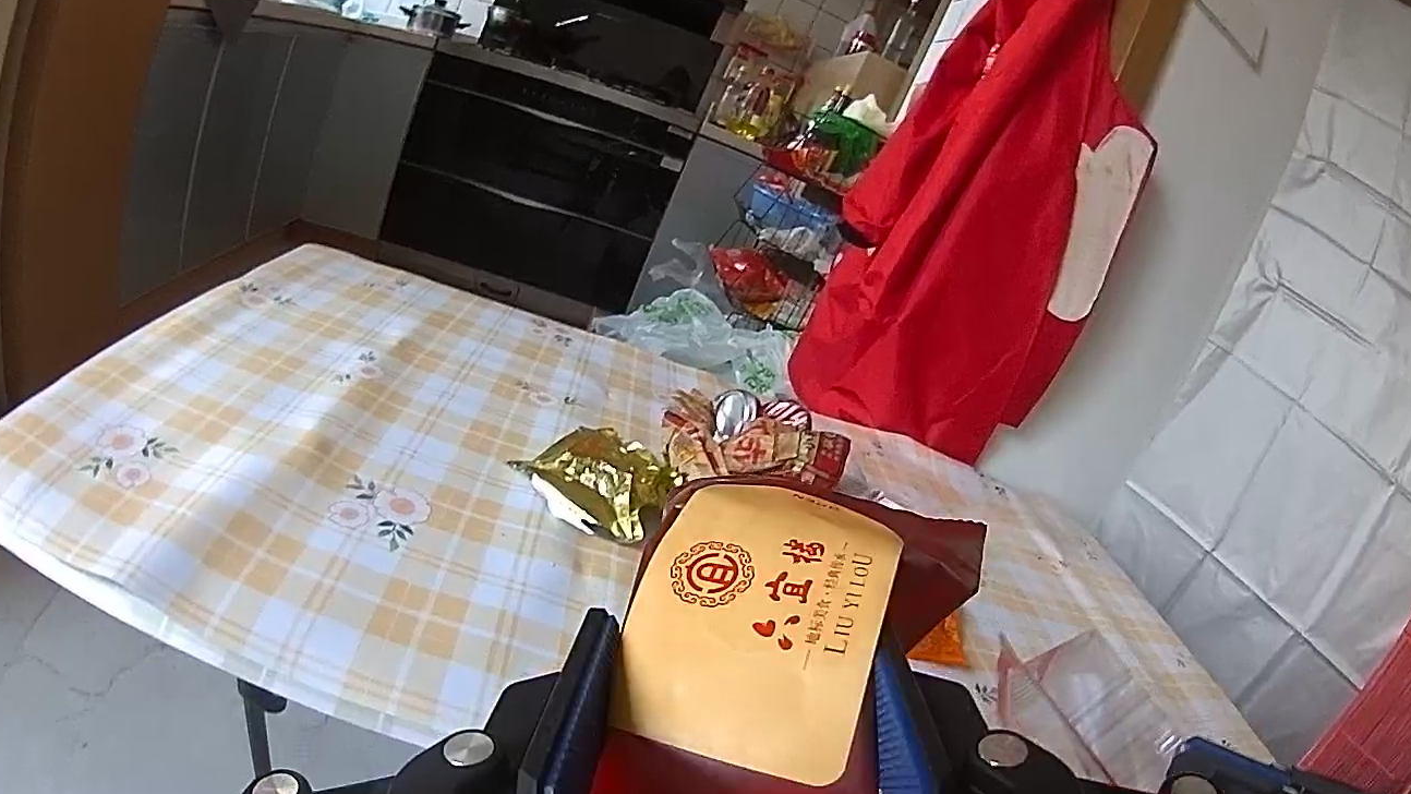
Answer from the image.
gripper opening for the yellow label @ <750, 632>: 4.3 cm
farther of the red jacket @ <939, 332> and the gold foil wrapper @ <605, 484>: the red jacket
